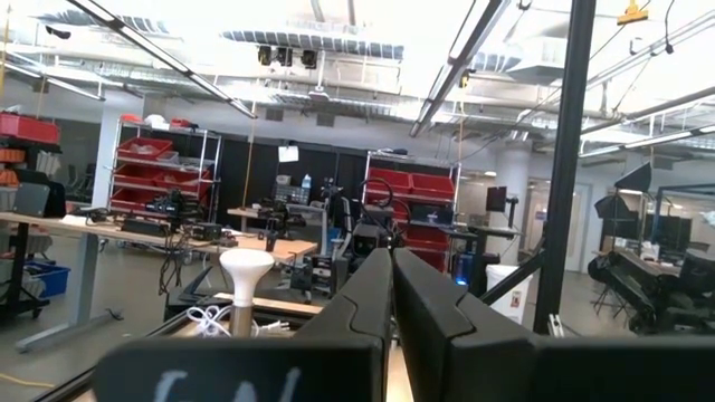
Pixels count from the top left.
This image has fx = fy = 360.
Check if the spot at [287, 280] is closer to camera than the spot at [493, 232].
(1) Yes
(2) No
1
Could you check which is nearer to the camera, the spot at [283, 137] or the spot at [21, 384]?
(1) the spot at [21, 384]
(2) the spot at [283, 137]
1
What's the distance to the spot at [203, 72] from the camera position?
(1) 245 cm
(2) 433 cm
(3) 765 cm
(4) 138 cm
2
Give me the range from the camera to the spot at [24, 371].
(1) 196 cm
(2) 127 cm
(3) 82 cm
1
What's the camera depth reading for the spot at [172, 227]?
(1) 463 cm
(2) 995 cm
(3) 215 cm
3
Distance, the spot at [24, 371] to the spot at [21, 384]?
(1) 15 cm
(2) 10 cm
1
